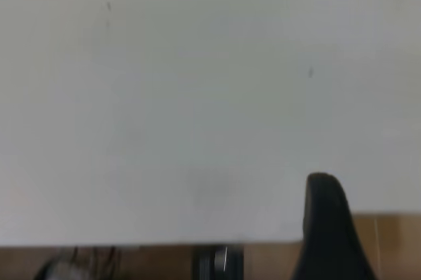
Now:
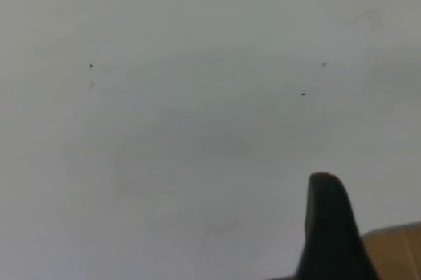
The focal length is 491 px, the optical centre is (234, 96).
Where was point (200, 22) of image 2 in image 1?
out of view
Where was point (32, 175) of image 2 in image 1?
[42, 105]
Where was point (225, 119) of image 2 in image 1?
[231, 80]
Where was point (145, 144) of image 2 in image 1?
[152, 93]
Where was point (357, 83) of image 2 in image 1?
[363, 64]
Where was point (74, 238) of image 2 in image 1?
[78, 172]
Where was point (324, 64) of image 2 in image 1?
[335, 38]
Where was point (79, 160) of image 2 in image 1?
[87, 97]
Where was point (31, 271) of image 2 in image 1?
[36, 196]
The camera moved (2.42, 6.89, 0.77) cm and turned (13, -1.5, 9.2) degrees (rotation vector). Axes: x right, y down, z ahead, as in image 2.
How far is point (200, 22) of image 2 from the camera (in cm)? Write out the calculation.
Same point in image 1: out of view, so can't triangulate
Estimated depth ≈ 51.1 cm
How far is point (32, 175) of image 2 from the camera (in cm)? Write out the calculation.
Same point in image 1: (42, 105)
Lens distortion: small
Without the rotation = (42, 105) rotated by (-13, 1.5, -9.2) degrees = (63, 249)
Shift in y = 249 − 175 = 74 px
Pixels from centre = 249 − 96 = 153 px
Depth = (focal length × move down − pixels from centre × move ahead) / shift = (491 × 6.89 − 153 × 0.77) / 74 = (3382.99 − 117.81) / 74 = 3265.18 / 74 = 44.1 cm
